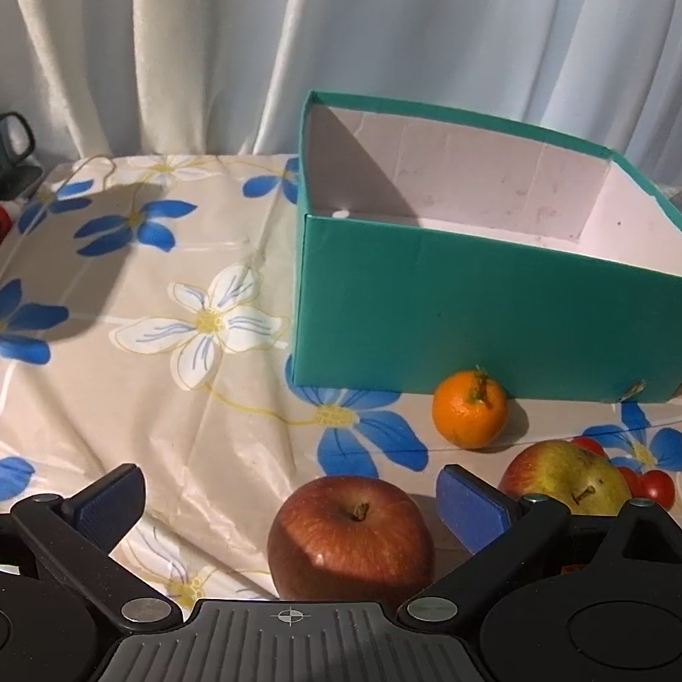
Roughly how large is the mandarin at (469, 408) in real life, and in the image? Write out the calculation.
True size ≈ 3.9 cm
Edge pixels: (446, 441), (491, 379)
Size in the image = √((491 − 446)² + (441 − 379)²) = 77 px
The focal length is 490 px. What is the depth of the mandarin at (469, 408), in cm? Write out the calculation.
Depth = focal length × true size ÷ size in the image = 490 × 3.9 ÷ 77 = 24.8 cm
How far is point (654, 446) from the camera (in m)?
0.250
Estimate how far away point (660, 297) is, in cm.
20.5
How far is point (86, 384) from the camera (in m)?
0.266
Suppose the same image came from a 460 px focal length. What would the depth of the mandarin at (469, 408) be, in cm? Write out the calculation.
Depth = focal length × true size ÷ size in the image = 460 × 3.9 ÷ 77 = 23.3 cm
